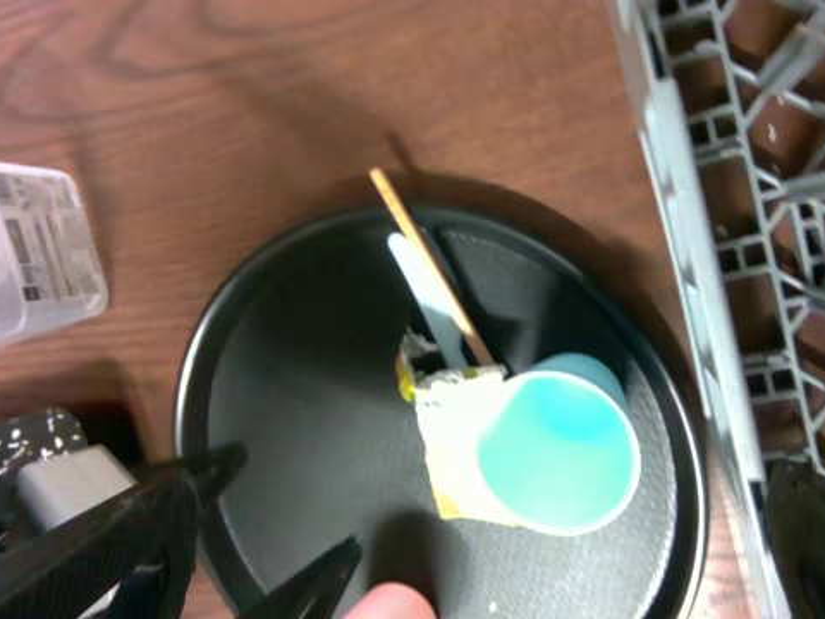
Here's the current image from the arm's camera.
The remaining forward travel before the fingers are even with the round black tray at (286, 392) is 25.6 centimeters.
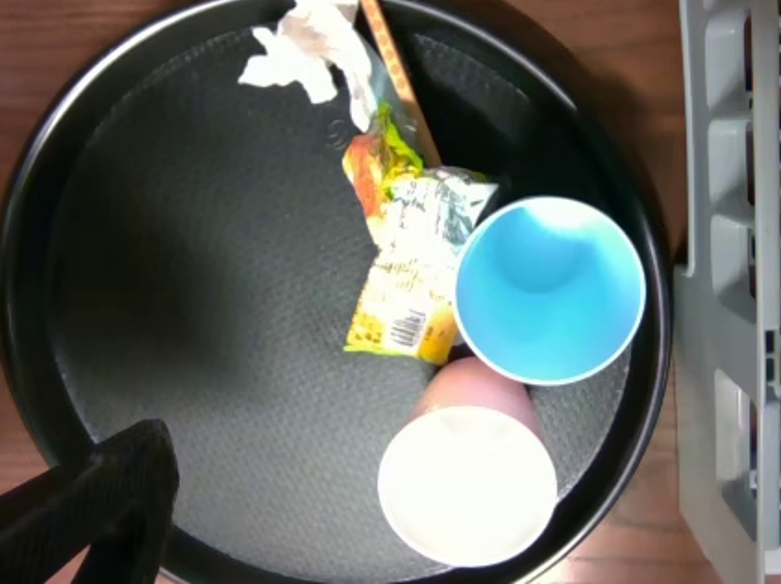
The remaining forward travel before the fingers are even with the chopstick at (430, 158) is 21.2 centimeters.
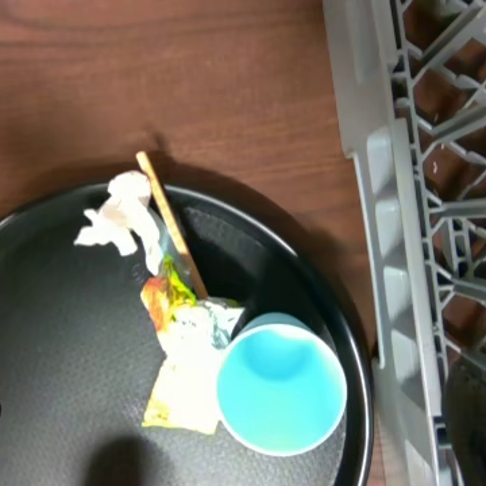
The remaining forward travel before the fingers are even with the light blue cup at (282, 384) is 17.5 centimeters.
